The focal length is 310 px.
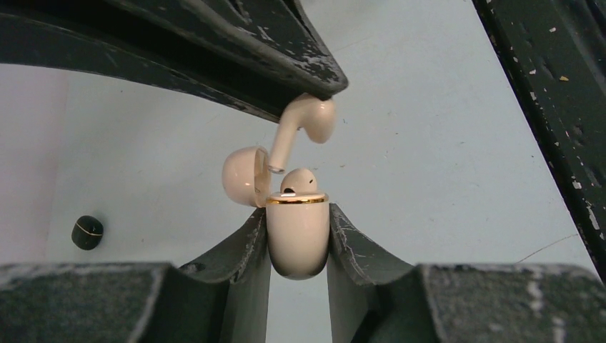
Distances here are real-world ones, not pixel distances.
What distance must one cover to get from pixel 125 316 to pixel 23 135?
723 mm

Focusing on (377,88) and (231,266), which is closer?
(231,266)

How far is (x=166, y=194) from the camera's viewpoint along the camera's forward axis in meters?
0.416

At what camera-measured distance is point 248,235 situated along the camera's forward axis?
0.339 feet

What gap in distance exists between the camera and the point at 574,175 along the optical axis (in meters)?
0.220

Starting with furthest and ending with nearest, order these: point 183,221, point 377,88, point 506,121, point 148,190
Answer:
point 148,190 > point 183,221 > point 377,88 > point 506,121

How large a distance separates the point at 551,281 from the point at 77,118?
28.69 inches

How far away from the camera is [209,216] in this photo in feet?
1.217

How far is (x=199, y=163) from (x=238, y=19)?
341 mm

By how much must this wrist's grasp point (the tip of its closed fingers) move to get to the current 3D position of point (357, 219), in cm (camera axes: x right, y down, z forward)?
(5.1, 2.5, 13.8)

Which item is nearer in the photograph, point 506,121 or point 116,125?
point 506,121

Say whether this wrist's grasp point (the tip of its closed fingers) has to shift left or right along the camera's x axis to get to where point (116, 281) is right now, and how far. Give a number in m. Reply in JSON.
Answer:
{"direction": "left", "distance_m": 0.019}

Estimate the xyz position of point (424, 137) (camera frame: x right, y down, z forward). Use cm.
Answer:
(10.8, -3.1, 27.8)

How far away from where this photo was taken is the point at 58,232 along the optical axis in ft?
1.695

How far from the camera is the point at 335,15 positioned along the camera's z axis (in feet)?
1.180

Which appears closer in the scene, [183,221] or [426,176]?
[426,176]

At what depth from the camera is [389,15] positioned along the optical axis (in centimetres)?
32.7

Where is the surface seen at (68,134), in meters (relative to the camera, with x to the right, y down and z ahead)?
(-0.454, -0.071, 0.585)

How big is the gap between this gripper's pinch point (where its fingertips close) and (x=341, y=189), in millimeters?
158

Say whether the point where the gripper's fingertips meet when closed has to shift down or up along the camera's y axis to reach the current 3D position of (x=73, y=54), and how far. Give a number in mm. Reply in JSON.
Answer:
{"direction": "up", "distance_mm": 53}

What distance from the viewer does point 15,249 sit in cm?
49.8

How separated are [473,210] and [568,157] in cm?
7.5

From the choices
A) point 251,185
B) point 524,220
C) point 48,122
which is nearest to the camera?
point 251,185

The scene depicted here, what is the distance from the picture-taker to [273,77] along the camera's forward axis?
3.65 inches

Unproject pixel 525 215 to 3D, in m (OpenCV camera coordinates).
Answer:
(0.166, 0.033, 0.229)

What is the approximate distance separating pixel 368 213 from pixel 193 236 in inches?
8.62
